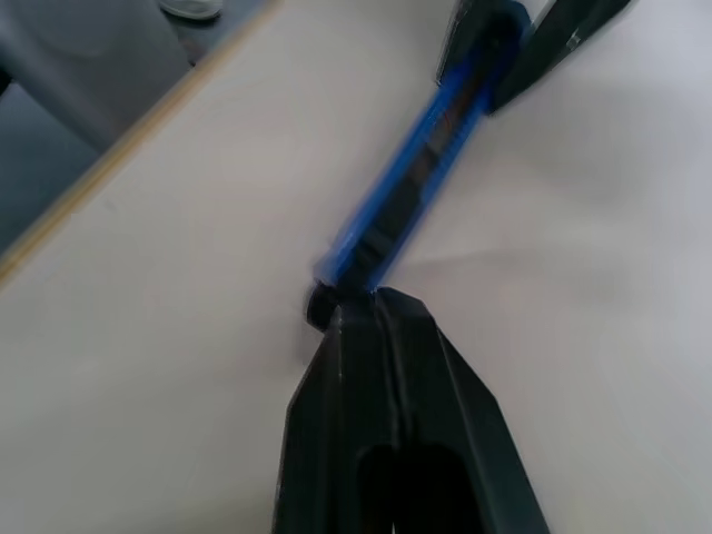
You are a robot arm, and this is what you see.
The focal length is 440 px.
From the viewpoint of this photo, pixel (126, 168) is 108 millimeters away.
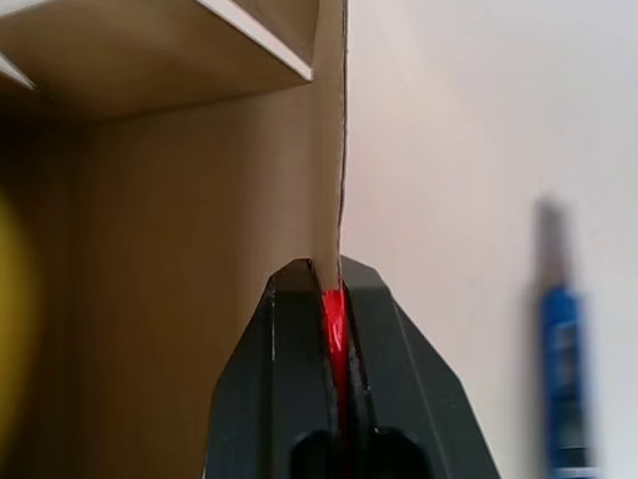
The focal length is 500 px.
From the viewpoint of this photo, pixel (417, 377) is 64 millimeters away.
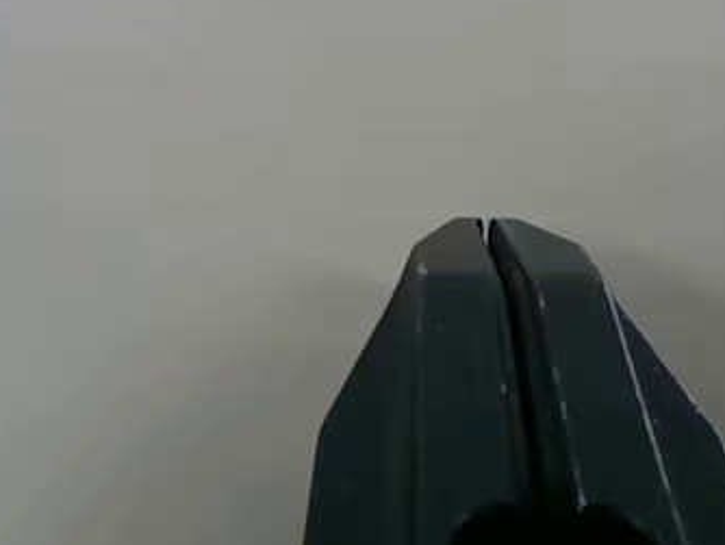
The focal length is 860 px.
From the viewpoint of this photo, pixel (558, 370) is 64 millimeters away.
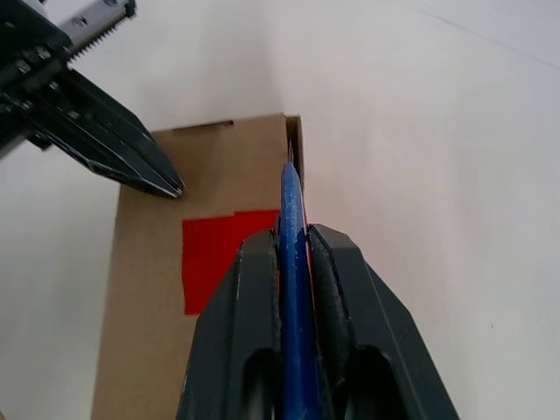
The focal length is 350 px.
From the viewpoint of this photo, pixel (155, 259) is 148 millimeters away.
